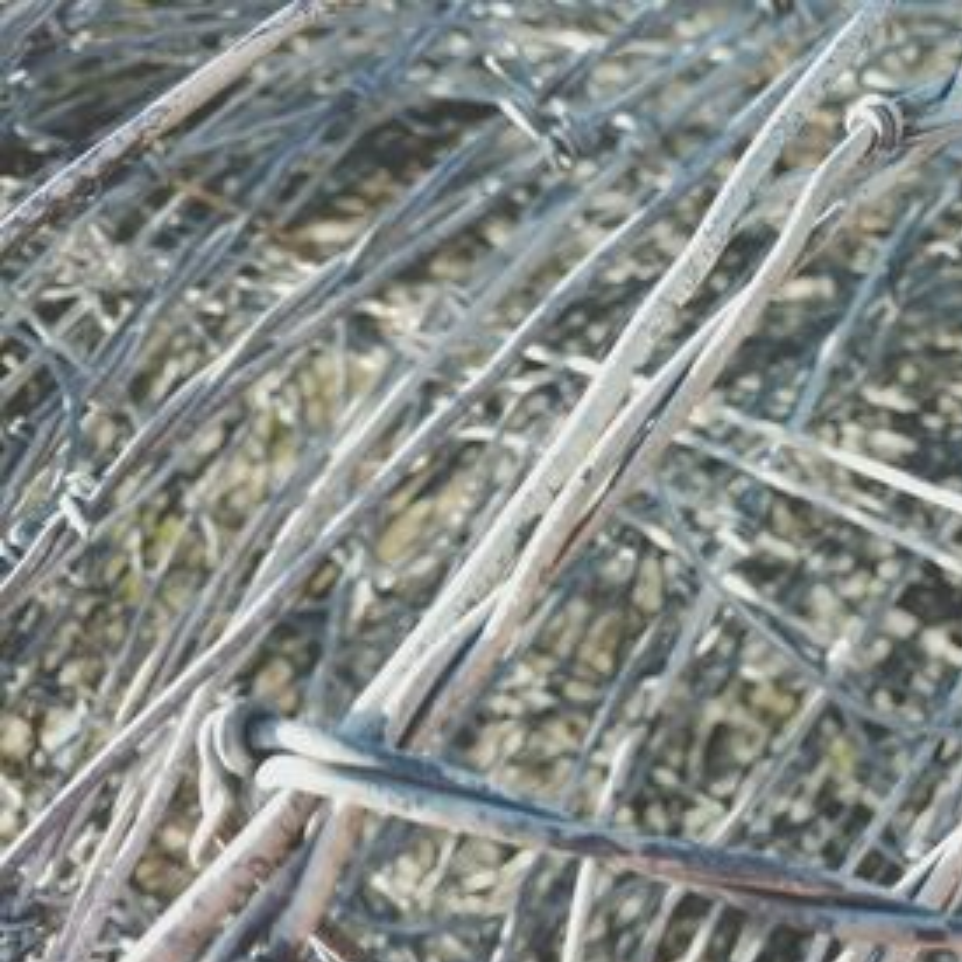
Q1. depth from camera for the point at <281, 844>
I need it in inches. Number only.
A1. 14

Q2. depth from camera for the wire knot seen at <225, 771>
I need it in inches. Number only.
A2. 14

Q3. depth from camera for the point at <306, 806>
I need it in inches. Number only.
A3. 14

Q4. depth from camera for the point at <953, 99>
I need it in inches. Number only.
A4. 16

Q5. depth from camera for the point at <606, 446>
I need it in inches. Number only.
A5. 15

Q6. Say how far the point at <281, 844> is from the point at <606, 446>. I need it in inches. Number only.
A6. 2

